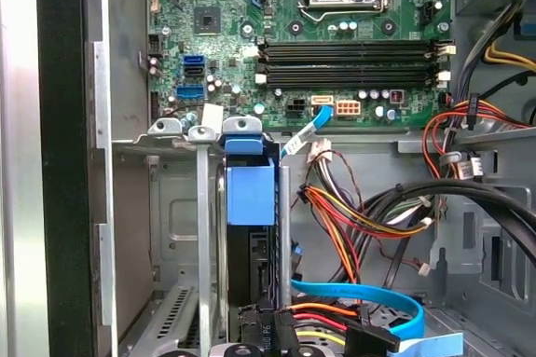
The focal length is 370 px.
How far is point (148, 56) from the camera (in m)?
0.299
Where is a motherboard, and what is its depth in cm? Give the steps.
Pixel: (271, 38)
Edge pixels: (148, 43), (451, 43)
Size in pixels = 451 − 148 = 303 px
Real size ≈ 23.9 cm
Distance = focal length × real size ÷ size in pixels = 370 × 23.9 ÷ 303 = 29.2 cm
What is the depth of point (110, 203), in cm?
15.9
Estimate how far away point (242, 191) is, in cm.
16.7
